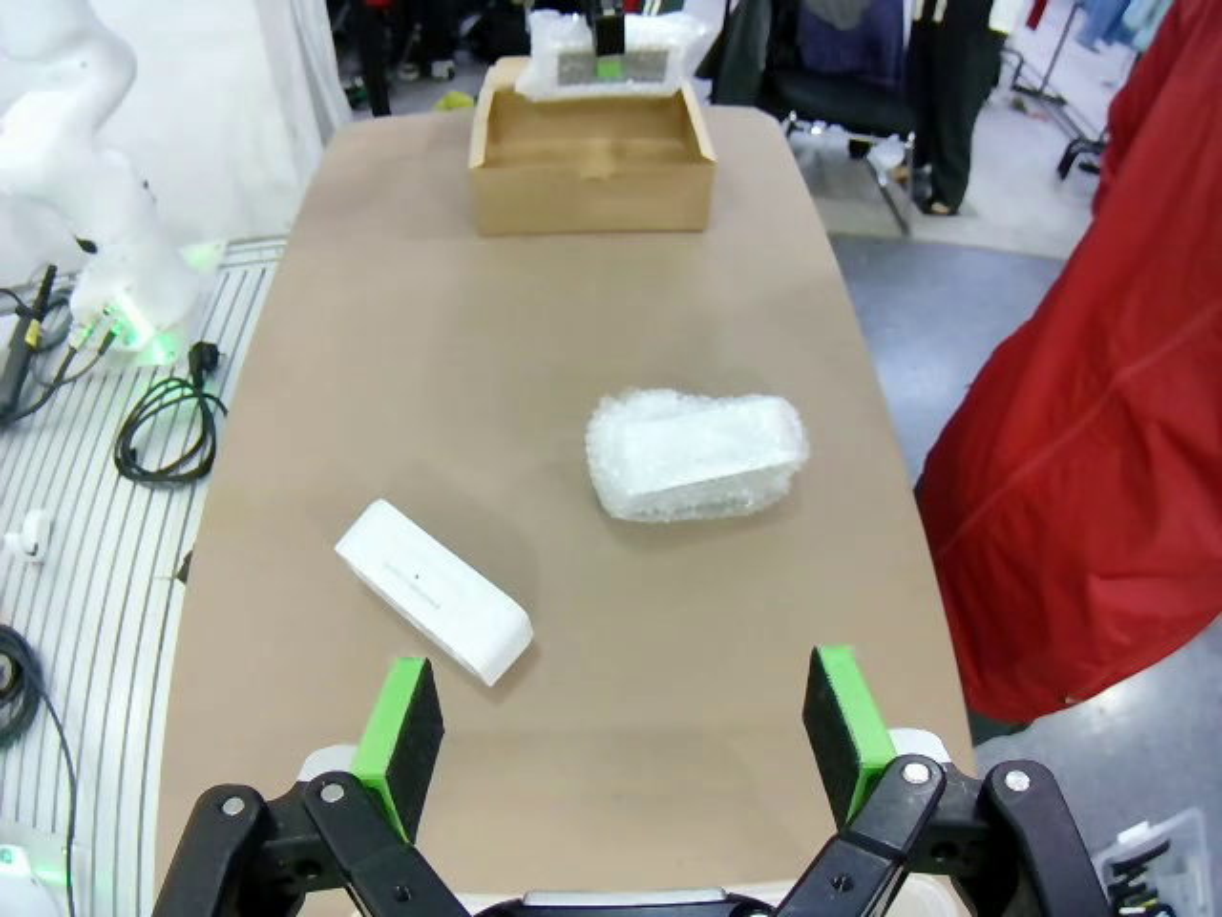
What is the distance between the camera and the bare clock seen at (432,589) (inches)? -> ~16.4 inches
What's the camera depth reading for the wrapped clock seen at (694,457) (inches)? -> ~18.2 inches
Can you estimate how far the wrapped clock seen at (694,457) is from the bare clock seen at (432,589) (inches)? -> ~7.5 inches
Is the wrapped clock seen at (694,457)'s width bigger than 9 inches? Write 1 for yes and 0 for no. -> 0
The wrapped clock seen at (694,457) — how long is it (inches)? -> ~6.1 inches
